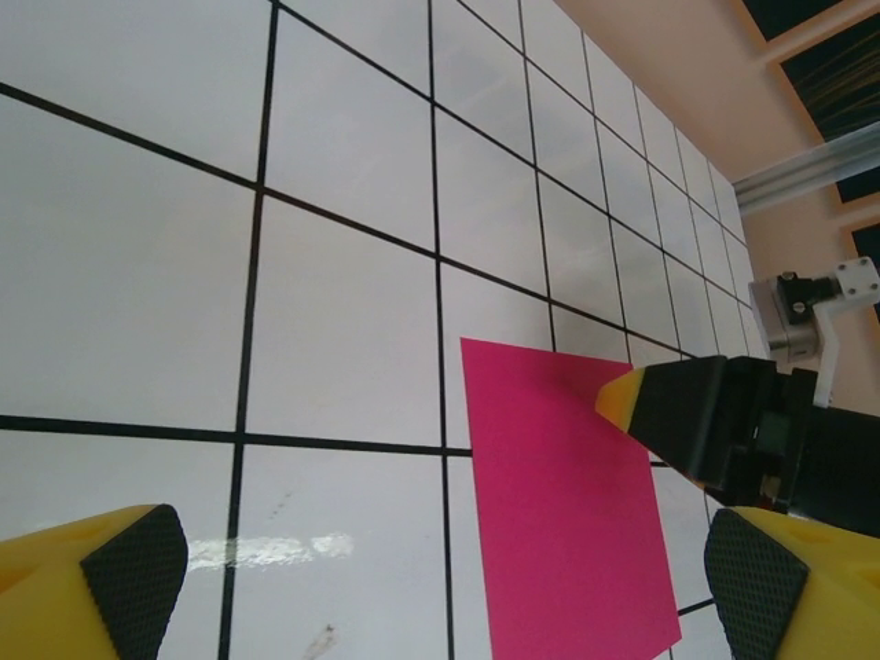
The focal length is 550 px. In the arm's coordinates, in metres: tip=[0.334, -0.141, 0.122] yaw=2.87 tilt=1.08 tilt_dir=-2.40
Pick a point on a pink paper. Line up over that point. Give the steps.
Pink paper: at (579, 583)
Going straight down, the gripper lands at: (186, 539)
Gap right in the image: about 0.218 m
Gap up in the image: about -0.020 m
Image right, in the arm's axes = (cos(yaw), sin(yaw)) = (cos(2.87), sin(2.87)) = (-0.963, 0.268)
Image up, in the arm's axes = (-sin(yaw), cos(yaw)) = (-0.268, -0.963)
Move = gap right * image right + gap up * image up = 0.218 * (-0.963, 0.268) + (-0.020) * (-0.268, -0.963) = (-0.205, 0.078) m
New position = tip + move = (0.334, -0.141) + (-0.205, 0.078) = (0.129, -0.063) m
Length of the move = sqrt((-0.205)^2 + 0.078^2) = 0.219 m
Lined up before the move (within 0.02 m)? 0.219 >= 0.02, so no
